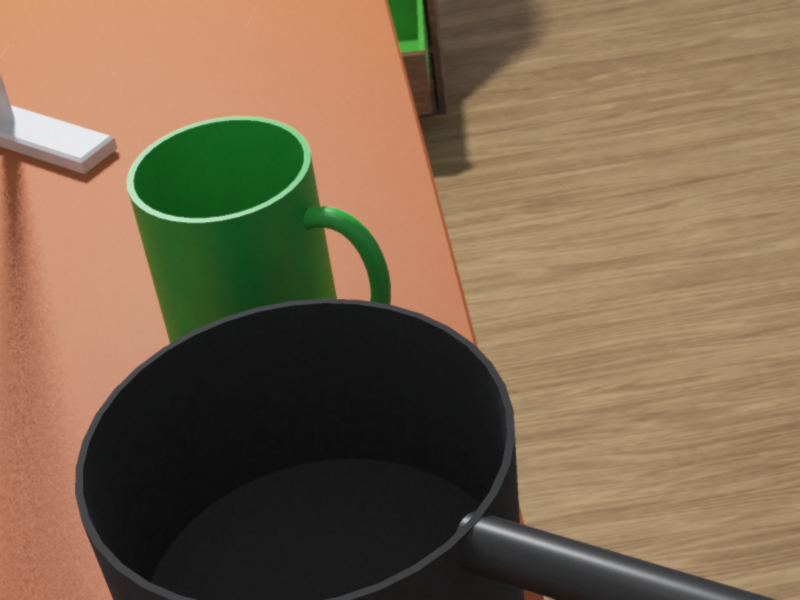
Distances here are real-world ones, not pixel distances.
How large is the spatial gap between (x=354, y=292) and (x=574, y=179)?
1.654 meters

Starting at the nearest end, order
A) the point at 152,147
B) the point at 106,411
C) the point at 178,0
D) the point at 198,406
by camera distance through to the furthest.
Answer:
the point at 106,411 < the point at 198,406 < the point at 152,147 < the point at 178,0

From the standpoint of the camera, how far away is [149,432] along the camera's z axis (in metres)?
0.645

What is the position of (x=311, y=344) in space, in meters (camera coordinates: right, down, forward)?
(-0.038, 0.019, 0.665)

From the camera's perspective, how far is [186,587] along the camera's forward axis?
657 mm

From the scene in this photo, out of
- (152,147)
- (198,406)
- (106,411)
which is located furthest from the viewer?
(152,147)

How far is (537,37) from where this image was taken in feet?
9.125

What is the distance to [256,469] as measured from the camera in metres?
0.700

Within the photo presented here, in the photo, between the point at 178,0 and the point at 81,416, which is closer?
the point at 81,416

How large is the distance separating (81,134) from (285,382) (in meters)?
0.331

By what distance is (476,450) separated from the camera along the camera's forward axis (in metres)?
0.654

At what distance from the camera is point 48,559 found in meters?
0.684

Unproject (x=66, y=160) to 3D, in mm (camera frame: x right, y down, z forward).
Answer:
(-202, -84, 926)

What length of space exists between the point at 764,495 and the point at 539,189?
72.2 cm

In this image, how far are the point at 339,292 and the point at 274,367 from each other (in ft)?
0.474

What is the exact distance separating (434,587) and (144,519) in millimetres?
165

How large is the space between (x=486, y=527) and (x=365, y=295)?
11.05 inches

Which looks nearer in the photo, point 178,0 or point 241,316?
point 241,316

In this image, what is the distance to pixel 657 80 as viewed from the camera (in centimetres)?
262.2

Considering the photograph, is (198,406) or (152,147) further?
(152,147)

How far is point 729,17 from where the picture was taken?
2.758 meters

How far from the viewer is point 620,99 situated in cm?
258.9

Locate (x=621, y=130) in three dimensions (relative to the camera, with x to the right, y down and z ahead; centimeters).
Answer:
(36.4, -27.8, 251.6)
